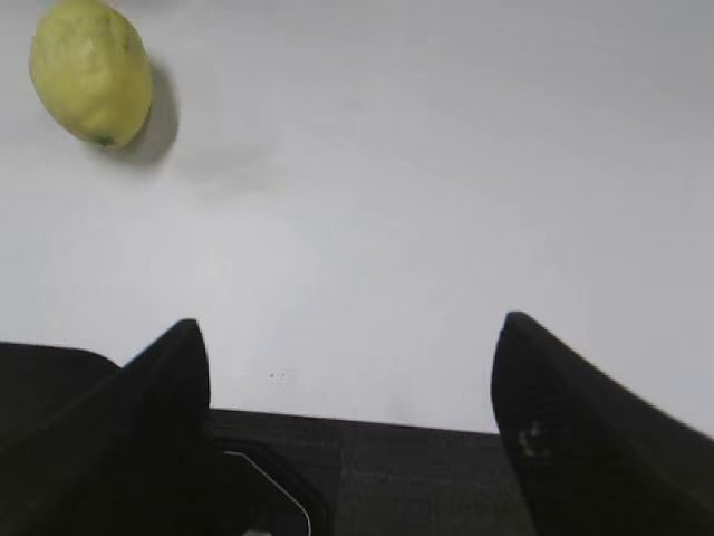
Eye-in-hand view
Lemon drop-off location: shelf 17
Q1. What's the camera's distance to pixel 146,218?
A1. 13.8 inches

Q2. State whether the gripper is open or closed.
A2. open

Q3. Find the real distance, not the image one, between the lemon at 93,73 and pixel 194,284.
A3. 5.2 inches

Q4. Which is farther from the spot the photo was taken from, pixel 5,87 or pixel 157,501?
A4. pixel 5,87

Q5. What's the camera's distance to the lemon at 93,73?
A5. 12.3 inches

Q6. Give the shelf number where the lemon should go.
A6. 17

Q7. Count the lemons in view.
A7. one

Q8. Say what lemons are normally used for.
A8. flavouring food and drinks

